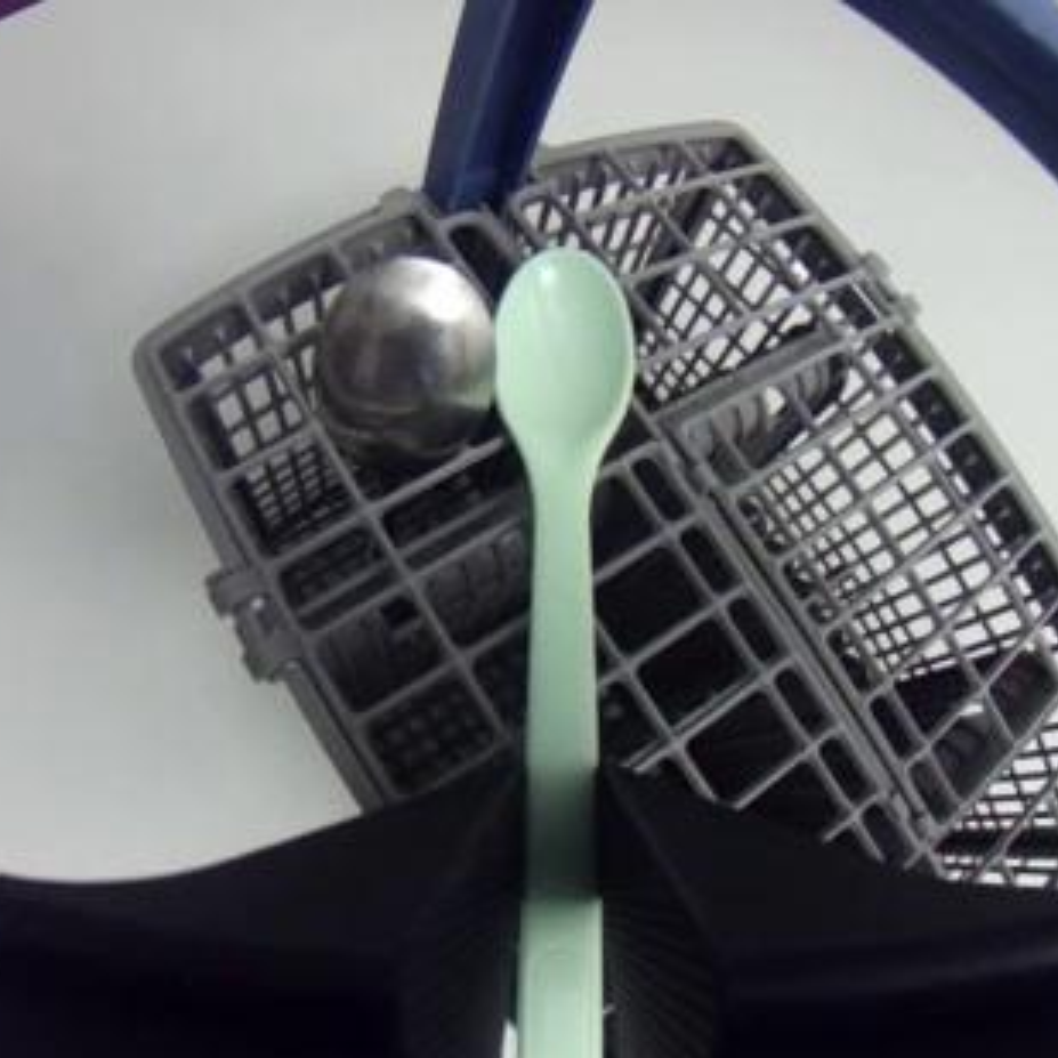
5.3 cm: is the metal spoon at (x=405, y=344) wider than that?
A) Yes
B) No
B

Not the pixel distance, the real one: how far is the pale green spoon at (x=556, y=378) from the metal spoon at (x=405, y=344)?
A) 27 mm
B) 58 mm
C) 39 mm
A

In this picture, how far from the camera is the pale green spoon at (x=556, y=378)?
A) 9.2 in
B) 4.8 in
B

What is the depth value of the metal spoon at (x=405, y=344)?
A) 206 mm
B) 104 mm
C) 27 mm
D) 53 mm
B

